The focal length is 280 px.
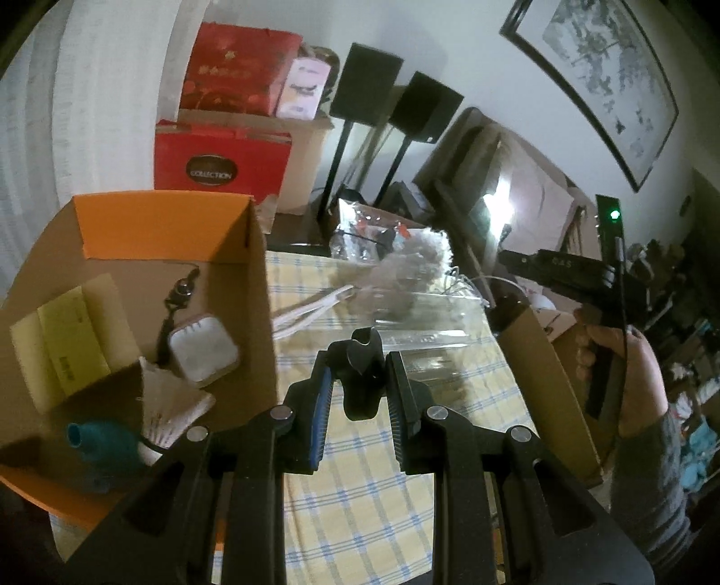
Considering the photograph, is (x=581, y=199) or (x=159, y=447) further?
(x=581, y=199)

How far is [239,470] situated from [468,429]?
64 mm

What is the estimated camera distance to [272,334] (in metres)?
0.171

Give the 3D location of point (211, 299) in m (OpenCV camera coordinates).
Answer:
(-0.158, 0.011, 0.271)

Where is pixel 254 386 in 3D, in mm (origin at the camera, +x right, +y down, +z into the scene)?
(-84, 79, 207)

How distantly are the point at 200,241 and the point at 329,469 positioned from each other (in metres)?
0.273

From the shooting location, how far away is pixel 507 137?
2.656 ft

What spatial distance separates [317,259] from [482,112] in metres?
1.054

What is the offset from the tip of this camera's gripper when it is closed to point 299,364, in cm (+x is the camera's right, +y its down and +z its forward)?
(-5.9, 4.1, 13.8)

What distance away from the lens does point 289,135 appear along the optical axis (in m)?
0.527

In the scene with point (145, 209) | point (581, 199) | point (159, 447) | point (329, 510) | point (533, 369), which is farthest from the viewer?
point (581, 199)

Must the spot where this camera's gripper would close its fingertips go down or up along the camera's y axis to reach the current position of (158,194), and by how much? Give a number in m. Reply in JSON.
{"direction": "up", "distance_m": 0.133}

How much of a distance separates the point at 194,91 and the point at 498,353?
0.768m

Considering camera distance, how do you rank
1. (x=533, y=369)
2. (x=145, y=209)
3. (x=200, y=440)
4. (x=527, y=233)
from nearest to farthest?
(x=200, y=440), (x=145, y=209), (x=533, y=369), (x=527, y=233)

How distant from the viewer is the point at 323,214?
956 mm

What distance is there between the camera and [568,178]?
1.105 metres

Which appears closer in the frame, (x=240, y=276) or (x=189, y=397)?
(x=189, y=397)

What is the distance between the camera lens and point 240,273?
1.010 ft

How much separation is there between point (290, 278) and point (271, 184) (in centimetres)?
31.8

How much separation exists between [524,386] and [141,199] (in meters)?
0.602

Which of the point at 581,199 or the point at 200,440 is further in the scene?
the point at 581,199

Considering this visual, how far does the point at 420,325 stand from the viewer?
372 mm

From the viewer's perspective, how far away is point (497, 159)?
0.838m

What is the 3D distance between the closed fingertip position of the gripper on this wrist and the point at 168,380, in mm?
147

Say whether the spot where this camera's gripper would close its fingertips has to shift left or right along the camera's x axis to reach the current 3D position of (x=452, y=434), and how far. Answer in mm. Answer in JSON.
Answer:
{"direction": "right", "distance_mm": 27}

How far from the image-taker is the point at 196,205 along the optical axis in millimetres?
246

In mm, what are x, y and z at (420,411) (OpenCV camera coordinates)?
(20, 40, 83)
